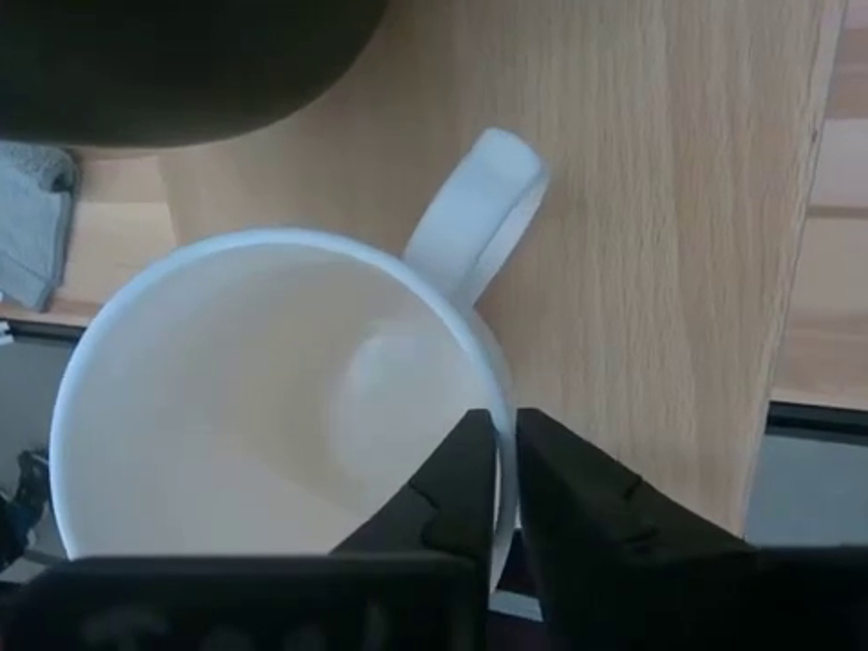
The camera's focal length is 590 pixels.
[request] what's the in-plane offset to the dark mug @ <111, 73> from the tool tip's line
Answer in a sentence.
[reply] Centering the claw on the dark mug @ <111, 73> means moving it 2.3 inches left and 2.4 inches up.
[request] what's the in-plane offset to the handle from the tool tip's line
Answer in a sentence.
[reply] Centering the claw on the handle means moving it 0.1 inches left and 1.5 inches up.
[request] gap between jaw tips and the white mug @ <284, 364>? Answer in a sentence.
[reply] Measured at the fingertips, my distance to the white mug @ <284, 364> is 2.5 inches.
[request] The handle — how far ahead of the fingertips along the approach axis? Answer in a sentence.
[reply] The axial distance from the jaws to the handle is 0.9 inches.
